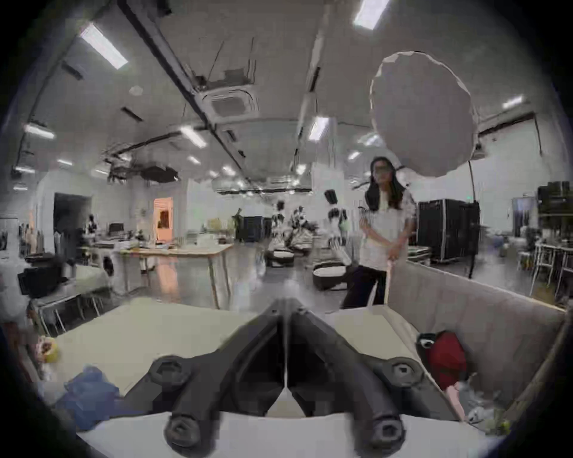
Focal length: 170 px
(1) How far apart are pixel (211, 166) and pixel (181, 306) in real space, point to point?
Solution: approx. 7.71 metres
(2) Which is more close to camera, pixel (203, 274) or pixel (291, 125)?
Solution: pixel (203, 274)
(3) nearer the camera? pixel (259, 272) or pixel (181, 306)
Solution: pixel (181, 306)
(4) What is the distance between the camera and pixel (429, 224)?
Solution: approx. 3.08 metres
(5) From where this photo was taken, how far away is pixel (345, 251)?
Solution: approx. 2.53 metres
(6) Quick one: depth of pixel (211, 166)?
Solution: approx. 7.26 metres
